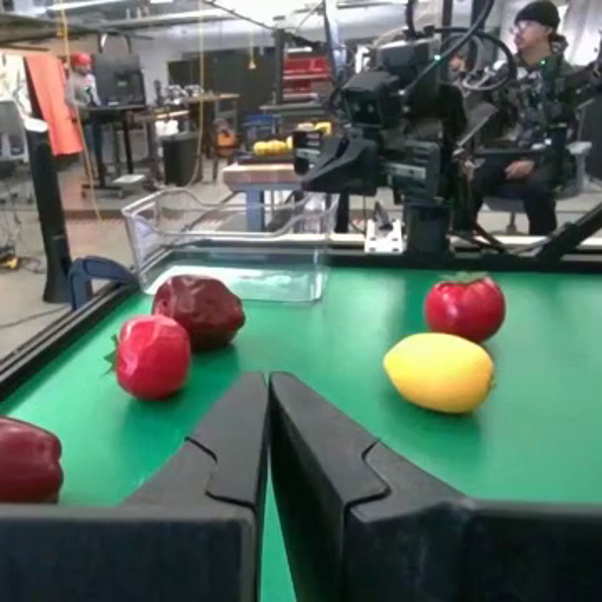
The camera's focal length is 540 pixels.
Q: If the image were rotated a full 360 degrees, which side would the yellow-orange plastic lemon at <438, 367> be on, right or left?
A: right
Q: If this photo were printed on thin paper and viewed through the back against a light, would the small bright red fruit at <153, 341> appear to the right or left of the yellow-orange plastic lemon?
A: right
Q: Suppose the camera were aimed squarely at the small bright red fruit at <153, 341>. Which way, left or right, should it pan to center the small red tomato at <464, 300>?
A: right
